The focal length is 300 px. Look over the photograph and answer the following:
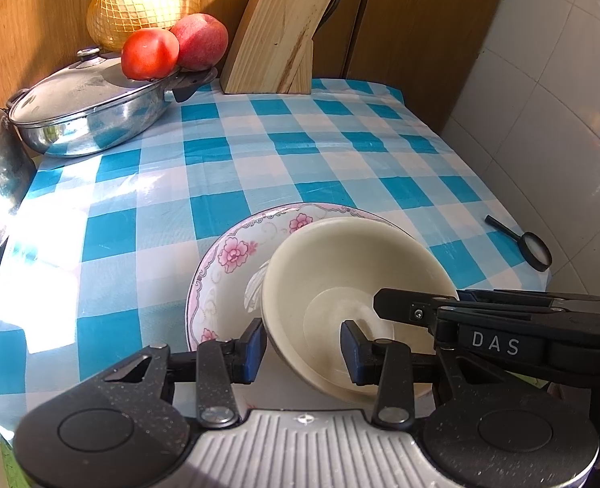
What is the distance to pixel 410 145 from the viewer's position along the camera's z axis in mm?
449

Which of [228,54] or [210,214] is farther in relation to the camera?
[228,54]

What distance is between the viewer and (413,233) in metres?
0.31

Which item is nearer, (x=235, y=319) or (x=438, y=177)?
(x=235, y=319)

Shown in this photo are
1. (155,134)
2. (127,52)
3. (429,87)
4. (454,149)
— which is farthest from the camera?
(454,149)

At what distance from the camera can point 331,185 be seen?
13.31 inches

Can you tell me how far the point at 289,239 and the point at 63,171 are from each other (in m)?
0.33

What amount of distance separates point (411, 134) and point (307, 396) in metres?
0.47

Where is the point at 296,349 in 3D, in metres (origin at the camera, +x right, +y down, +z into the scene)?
(-0.002, 0.055, 0.152)

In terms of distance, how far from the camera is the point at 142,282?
22.0 cm

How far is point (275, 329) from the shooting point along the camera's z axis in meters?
0.13

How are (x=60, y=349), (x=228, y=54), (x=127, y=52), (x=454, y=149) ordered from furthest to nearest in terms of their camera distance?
(x=454, y=149), (x=228, y=54), (x=127, y=52), (x=60, y=349)

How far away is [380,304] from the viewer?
16.6 centimetres

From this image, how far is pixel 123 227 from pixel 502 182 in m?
0.80

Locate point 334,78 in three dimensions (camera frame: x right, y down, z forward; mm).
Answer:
(73, -363, 582)

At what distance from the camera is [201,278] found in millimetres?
177

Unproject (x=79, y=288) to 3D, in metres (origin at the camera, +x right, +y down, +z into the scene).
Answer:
(-0.188, 0.036, 0.202)

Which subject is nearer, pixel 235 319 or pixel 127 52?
pixel 235 319

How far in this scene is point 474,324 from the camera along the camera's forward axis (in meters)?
0.10

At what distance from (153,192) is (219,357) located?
254mm

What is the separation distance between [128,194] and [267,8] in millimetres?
348

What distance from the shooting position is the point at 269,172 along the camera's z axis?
0.34 meters

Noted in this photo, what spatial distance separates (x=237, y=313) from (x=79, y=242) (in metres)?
0.18
